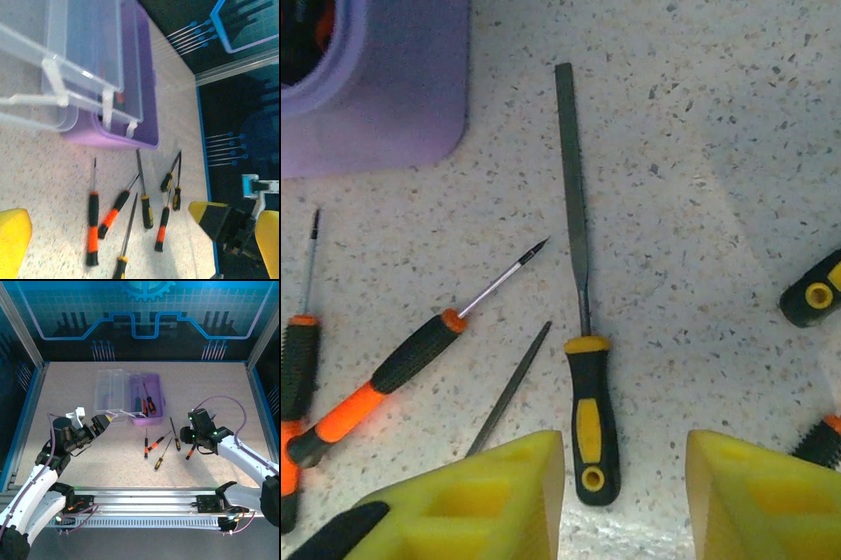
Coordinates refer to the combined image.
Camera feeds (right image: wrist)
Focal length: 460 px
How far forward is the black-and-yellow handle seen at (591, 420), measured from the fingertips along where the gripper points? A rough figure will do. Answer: ~6 cm
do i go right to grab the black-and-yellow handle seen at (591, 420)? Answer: No
